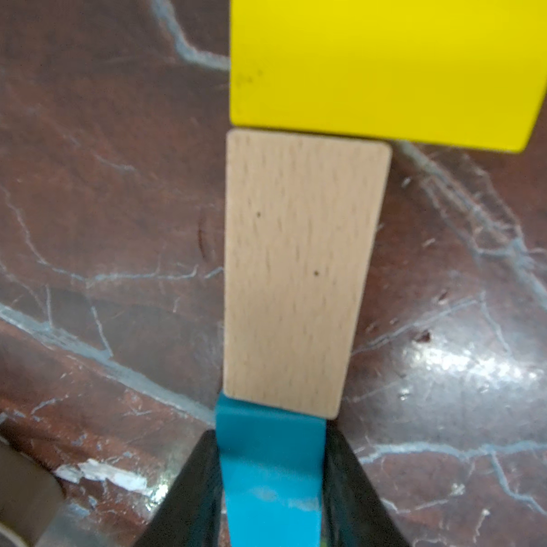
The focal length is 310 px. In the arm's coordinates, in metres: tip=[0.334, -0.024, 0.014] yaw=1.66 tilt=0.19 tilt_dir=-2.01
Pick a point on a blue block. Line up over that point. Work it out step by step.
Blue block: pixel (270, 441)
Spot straight below the gripper: (273, 445)
Gap right in the image ≈ 0.001 m
Gap up in the image ≈ 0.014 m
Image right, in the arm's axes = (cos(yaw), sin(yaw)) = (cos(1.66), sin(1.66)) = (-0.089, 0.996)
Image up, in the arm's axes = (-sin(yaw), cos(yaw)) = (-0.996, -0.089)
Move = gap right × image right + gap up × image up = 0.001 × (-0.089, 0.996) + 0.014 × (-0.996, -0.089) = (-0.014, 0.000) m
Target = tip + move = (0.334, -0.024) + (-0.014, 0.000) = (0.320, -0.024) m
Distance to move = √((-0.014)² + 0.000²) = 0.014 m
Lined up before moving (within 0.02 m)? 0.014 < 0.02, so yes
